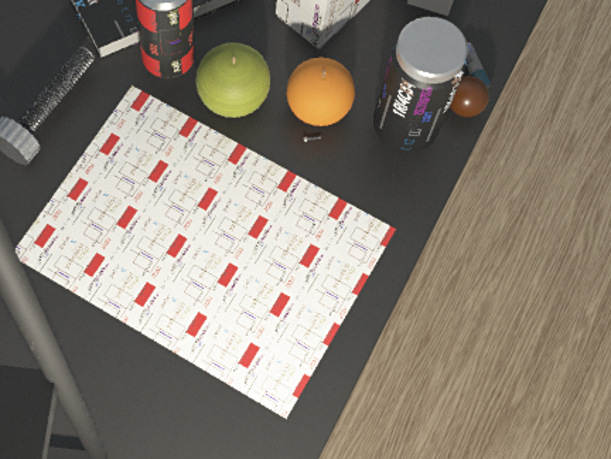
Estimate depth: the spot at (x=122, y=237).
107.2 centimeters.
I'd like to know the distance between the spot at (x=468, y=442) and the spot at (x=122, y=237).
98.2 centimeters.
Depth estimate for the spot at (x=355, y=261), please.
108.2 centimeters.
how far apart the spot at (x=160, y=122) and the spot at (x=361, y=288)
25.5 centimeters.
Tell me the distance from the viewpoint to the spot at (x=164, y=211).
108.5 centimeters.
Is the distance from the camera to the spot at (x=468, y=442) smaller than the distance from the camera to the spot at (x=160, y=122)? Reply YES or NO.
NO.
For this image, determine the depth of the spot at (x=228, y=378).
103.1 centimeters.
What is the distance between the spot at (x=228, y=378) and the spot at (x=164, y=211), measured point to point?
17.3 centimeters.
